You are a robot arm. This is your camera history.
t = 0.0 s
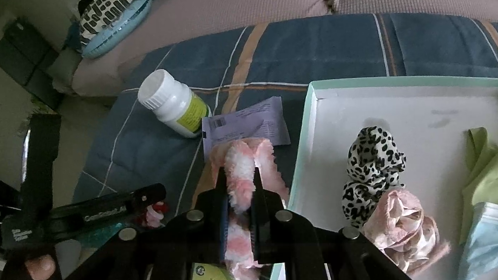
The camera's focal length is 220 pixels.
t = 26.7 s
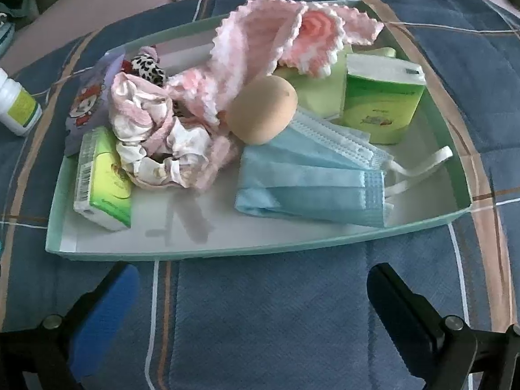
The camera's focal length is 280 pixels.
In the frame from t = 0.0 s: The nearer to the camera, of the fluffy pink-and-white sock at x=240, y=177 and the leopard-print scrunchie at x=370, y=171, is the fluffy pink-and-white sock.
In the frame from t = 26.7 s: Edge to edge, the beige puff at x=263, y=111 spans 5 centimeters.
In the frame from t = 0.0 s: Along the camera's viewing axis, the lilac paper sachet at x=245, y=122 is 25 centimeters out.
